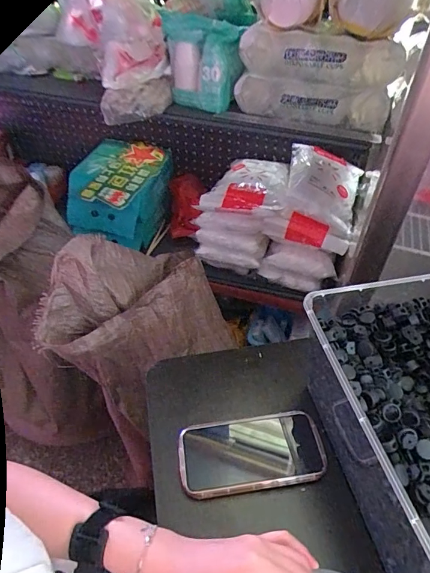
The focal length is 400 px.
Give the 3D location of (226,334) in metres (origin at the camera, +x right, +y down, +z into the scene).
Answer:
(0.025, 0.106, 0.888)

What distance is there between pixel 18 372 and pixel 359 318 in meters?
0.815

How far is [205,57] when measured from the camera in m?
0.749

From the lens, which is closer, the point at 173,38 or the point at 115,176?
the point at 173,38

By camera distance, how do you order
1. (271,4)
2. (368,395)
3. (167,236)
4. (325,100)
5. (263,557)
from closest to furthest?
(263,557) < (368,395) < (271,4) < (325,100) < (167,236)

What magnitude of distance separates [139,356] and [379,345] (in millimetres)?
448

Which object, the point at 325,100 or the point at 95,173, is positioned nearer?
the point at 325,100

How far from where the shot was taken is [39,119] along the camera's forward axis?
123.2 cm

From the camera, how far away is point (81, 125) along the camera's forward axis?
119.7cm

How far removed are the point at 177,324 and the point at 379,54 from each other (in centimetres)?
58.3

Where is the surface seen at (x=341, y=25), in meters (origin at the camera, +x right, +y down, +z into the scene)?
(0.208, -0.429, 0.659)

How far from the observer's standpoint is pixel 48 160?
1361 millimetres

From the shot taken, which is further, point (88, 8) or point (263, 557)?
point (88, 8)

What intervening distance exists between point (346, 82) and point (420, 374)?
20.66 inches

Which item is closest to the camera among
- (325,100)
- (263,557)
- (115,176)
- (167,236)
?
(263,557)

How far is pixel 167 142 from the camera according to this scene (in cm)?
114.9

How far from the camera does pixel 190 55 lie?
2.491 ft

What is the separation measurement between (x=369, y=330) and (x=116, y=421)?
1.939 ft

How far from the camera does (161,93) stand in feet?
2.586

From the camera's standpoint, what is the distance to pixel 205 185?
1171 millimetres

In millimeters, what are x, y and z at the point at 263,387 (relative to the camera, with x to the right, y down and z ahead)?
(64, 132, 522)

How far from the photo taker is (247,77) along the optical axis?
0.762 m

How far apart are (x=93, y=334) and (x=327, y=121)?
0.584m
